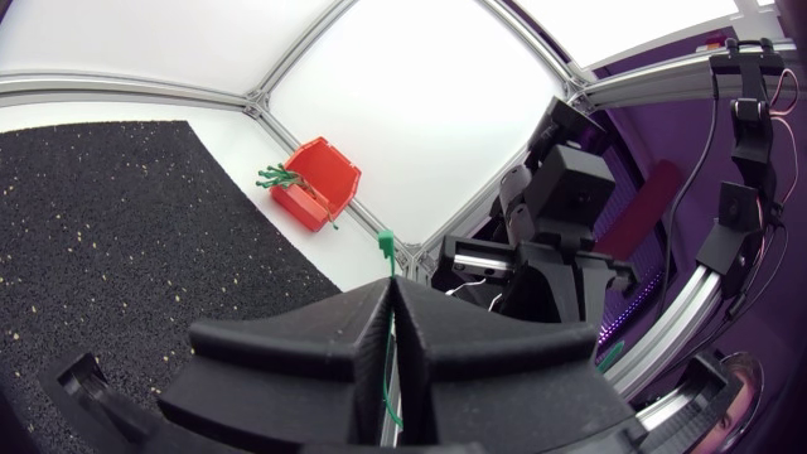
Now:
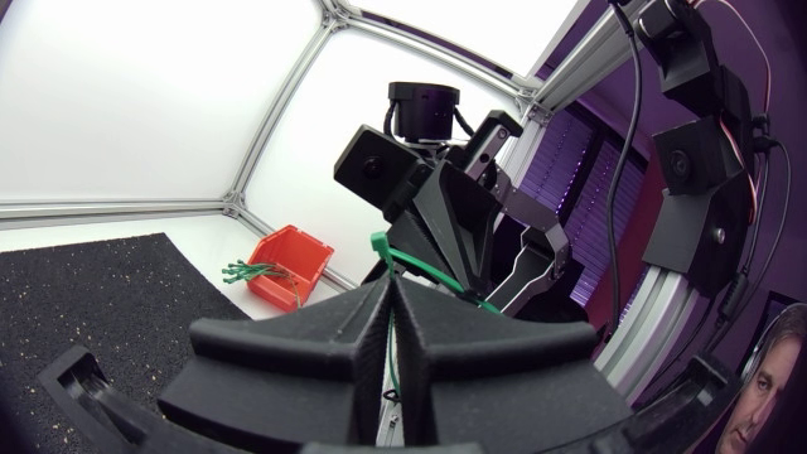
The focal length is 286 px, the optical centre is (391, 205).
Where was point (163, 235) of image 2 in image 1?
[185, 123]
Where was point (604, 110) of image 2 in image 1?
[620, 118]
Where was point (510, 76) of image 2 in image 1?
[567, 61]
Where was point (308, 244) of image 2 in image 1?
[336, 160]
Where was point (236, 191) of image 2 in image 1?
[262, 90]
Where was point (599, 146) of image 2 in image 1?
[604, 148]
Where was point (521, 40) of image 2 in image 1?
[595, 38]
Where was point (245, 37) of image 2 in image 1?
out of view
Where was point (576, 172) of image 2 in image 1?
hidden
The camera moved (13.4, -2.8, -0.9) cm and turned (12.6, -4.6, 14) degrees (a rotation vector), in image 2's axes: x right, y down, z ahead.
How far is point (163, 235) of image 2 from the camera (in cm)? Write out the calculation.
Same point in image 1: (185, 123)
Lens distortion: too large to triangulate
Depth: about 49.6 cm
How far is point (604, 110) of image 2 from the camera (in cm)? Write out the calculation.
Same point in image 1: (620, 118)
Lens distortion: too large to triangulate
Depth: about 196.7 cm
